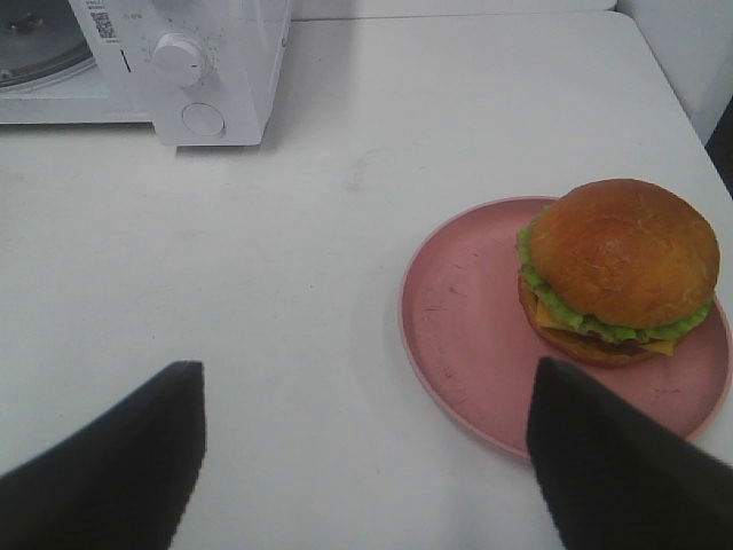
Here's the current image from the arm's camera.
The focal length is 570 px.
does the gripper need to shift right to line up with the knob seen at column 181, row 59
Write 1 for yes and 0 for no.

0

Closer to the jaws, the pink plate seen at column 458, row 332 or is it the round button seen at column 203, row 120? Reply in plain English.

Go with the pink plate.

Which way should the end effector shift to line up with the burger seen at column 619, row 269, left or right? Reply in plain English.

Going by the photo, right.

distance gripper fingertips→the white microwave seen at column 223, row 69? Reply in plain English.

That's about 0.397 metres.

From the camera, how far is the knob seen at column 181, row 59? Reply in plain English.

Close to 0.434 metres.

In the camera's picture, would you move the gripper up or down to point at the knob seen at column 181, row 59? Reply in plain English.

Up, as the camera sees it.

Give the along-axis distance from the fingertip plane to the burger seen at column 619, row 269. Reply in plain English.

0.183 metres along the approach axis.

